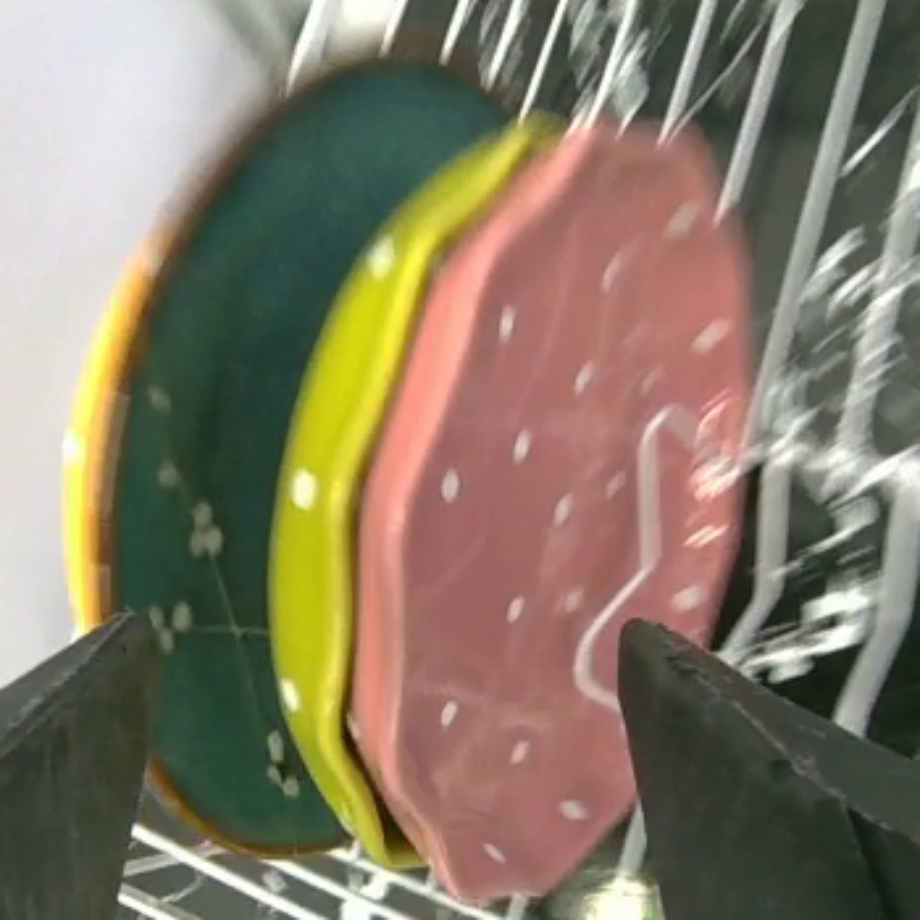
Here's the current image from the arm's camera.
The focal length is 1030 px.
[request] If this photo were flipped left to right, which half would the part of the dark green plate @ (319,172) appear in, left or right?
(A) right
(B) left
[reply] A
[request] The dark green plate @ (319,172) never gets reached by a sideways scan starting at the image centre if the scan goes which way, right or left?
(A) left
(B) right
[reply] B
